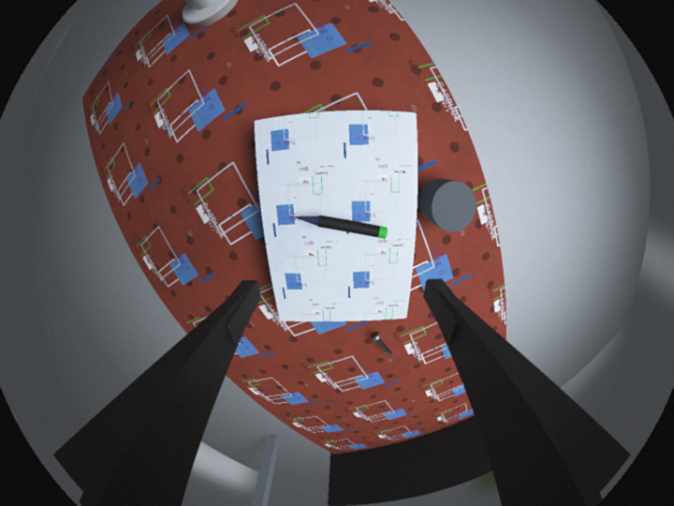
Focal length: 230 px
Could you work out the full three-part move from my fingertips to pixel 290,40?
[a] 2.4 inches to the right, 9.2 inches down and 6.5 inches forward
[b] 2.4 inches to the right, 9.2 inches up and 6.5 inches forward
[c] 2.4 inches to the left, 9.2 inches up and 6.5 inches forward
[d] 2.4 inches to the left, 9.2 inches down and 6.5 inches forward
[c]
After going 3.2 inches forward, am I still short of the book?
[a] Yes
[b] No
[a]
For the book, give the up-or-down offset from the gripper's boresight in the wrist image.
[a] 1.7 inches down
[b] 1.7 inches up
[b]
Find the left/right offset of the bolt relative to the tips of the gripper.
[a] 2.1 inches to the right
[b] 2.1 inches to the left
[a]
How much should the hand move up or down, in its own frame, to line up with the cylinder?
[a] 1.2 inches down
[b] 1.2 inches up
[b]
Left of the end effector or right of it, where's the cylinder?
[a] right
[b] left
[a]
